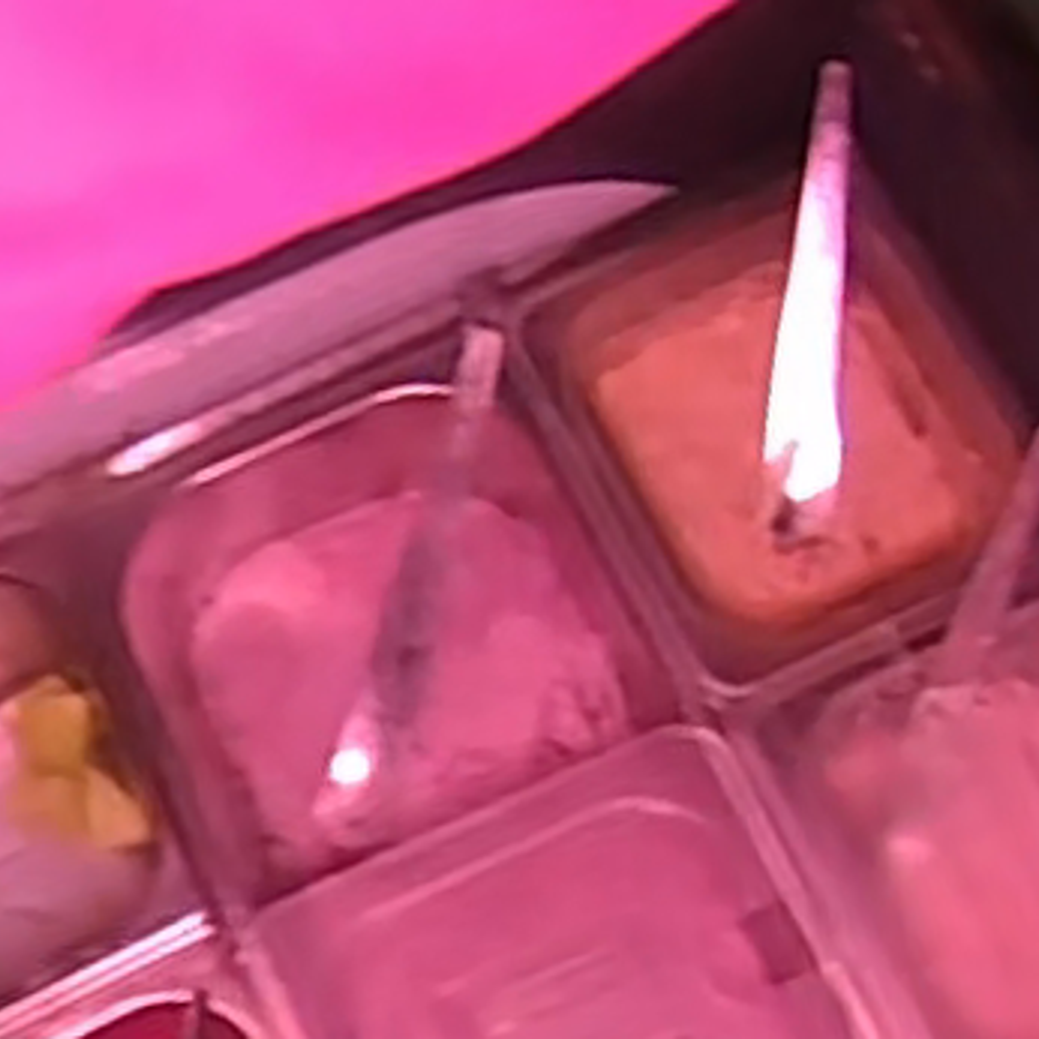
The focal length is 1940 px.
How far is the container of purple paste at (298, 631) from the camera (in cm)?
72.1
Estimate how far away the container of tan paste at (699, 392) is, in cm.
72.8
